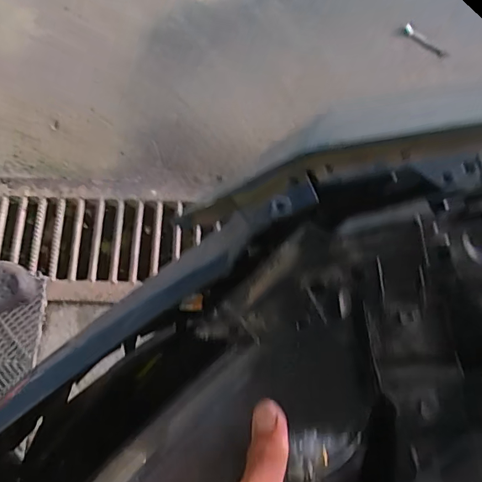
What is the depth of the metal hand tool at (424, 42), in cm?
118.1
